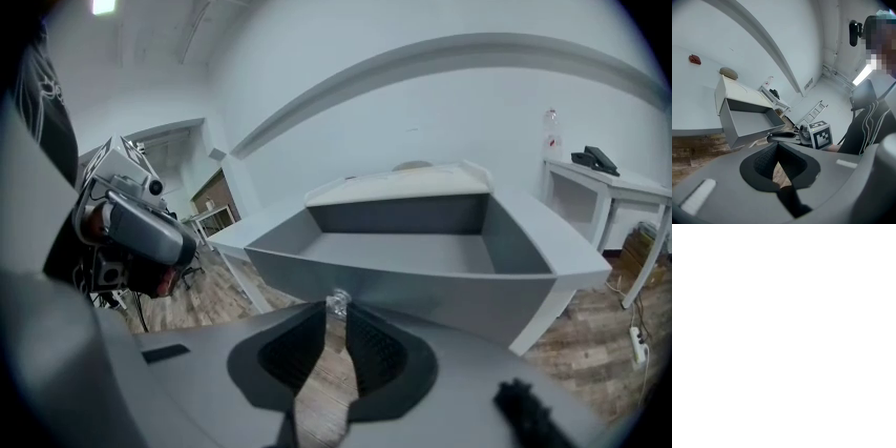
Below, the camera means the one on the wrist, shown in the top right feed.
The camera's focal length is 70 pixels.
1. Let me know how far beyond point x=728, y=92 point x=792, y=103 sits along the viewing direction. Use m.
Roughly 3.24 m.
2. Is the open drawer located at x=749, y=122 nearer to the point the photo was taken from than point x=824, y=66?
Yes.
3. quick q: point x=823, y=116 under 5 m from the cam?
Yes.
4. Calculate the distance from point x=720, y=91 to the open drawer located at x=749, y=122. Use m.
Roughly 0.15 m.
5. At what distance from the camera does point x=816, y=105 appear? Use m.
Roughly 3.16 m.
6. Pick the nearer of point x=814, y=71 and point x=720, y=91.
Point x=720, y=91.
